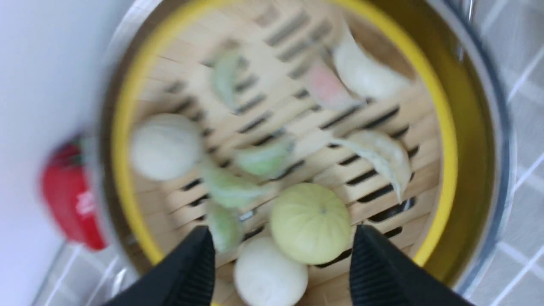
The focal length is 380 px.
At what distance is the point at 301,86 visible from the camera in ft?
0.953

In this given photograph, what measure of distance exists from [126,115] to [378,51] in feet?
0.587

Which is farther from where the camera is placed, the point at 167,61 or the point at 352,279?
the point at 167,61

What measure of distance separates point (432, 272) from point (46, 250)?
0.352 m

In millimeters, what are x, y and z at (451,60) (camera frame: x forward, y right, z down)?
(219, 101, -55)

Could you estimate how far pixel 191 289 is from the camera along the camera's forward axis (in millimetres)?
93

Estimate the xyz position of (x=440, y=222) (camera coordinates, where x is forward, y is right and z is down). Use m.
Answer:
(0.238, 0.103, 0.040)

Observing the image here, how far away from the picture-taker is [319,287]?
294 millimetres

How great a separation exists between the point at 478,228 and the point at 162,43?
23.4 cm

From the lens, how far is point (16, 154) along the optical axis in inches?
11.14

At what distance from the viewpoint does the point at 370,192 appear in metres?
0.281

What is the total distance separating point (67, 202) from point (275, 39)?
213 millimetres

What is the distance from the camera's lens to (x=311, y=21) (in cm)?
27.0

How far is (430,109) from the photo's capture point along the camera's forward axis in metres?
0.246

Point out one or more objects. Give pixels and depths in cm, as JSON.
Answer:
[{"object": "steamer", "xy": [444, 170], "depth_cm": 23.6}, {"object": "red pepper", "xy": [72, 200], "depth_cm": 31.4}]

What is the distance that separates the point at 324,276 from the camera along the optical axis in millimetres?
292

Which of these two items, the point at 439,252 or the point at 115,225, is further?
the point at 115,225

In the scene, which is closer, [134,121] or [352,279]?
[352,279]
